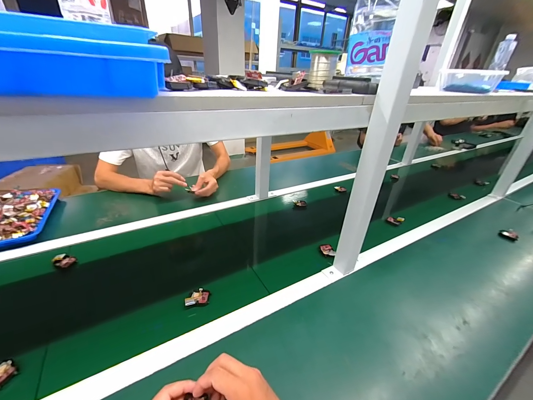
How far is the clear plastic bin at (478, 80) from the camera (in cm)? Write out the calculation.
Endpoints: (441, 72), (507, 74)
Real size ~ 20.7 cm
Size in the image = sqrt((507 - 441)**2 + (74 - 72)**2) = 66 px
Focal length ~ 230 px
Distance = focal length * real size / size in the image = 230 * 20.7 / 66 = 72.1 cm
